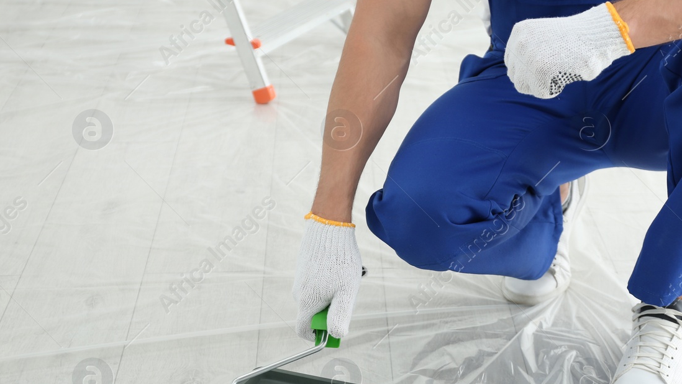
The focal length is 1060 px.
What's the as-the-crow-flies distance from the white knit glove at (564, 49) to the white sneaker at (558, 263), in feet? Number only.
2
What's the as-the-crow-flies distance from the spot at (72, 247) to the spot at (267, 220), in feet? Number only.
1
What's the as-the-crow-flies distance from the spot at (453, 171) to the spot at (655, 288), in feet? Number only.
1
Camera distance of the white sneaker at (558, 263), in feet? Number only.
6
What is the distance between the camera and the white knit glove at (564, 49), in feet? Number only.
4
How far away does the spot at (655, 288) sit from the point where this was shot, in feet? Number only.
5
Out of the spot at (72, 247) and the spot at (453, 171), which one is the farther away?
spot at (72, 247)
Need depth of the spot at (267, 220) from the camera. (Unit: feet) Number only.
7
